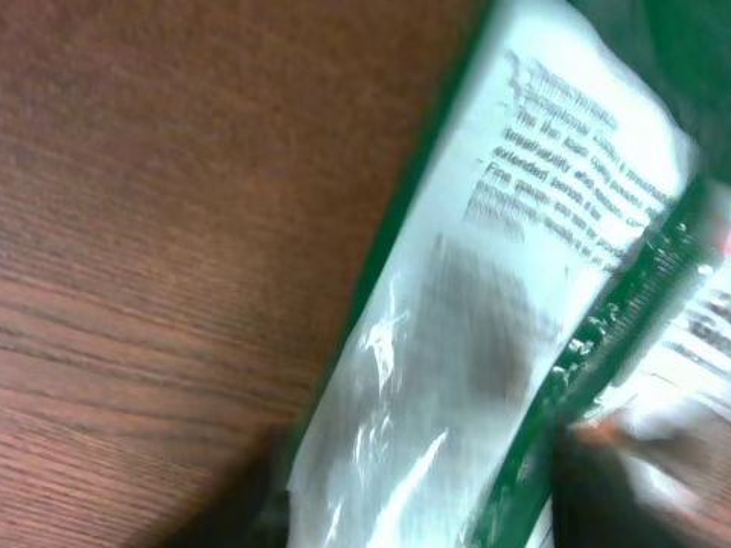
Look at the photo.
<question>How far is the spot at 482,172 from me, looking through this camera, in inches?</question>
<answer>5.3 in</answer>
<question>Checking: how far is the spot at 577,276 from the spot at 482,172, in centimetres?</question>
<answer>4.2 cm</answer>
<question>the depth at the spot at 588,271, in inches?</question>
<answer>5.5 in</answer>
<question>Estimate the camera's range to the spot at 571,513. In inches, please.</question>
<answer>2.5 in</answer>
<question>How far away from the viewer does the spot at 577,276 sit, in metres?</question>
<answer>0.140 m</answer>
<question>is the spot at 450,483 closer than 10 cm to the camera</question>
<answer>Nope</answer>
